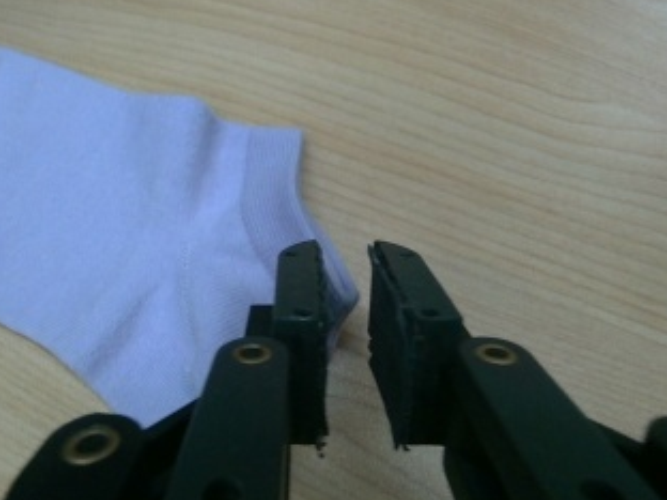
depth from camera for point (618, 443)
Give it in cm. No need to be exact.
6cm

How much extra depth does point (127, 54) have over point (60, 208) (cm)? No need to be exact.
3cm

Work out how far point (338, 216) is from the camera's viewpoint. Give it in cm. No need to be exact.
14cm

